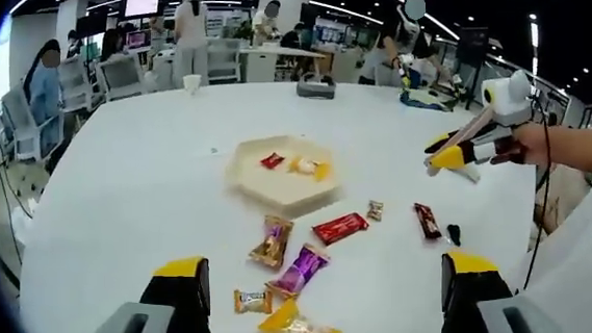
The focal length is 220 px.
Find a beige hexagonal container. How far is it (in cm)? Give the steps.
Pixel: (281, 183)
Edge pixels: (235, 152), (338, 197)
Size in pixels = √((338 − 235)² + (197 − 152)²) = 112 px
Actual size ≈ 21.1 cm
Distance = focal length × actual size / size in pixels = 220 × 21.1 / 112 = 41.4 cm
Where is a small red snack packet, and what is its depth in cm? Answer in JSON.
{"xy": [330, 232], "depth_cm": 29.6}
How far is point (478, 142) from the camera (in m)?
0.248
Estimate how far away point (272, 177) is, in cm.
39.4
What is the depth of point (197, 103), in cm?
67.0
